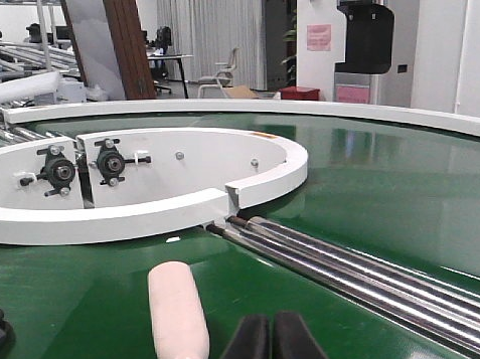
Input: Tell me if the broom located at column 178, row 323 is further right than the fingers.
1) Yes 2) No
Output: 2
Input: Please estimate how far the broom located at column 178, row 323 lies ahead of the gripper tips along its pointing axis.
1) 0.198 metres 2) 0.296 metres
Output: 1
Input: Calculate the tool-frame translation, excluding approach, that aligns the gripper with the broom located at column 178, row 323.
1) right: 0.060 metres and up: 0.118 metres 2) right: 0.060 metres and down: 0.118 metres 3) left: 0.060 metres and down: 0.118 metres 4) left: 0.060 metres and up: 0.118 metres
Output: 3
